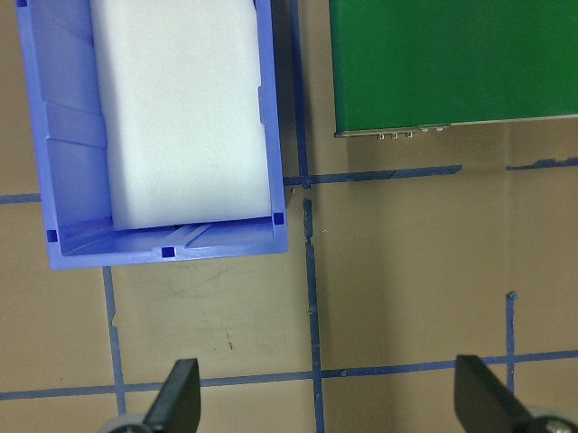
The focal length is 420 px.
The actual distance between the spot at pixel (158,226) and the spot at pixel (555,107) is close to 422 millimeters.
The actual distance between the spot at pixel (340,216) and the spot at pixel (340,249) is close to 40 millimeters.
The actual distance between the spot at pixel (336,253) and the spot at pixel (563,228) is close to 270 millimeters.
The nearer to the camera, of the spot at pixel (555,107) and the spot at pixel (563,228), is the spot at pixel (555,107).
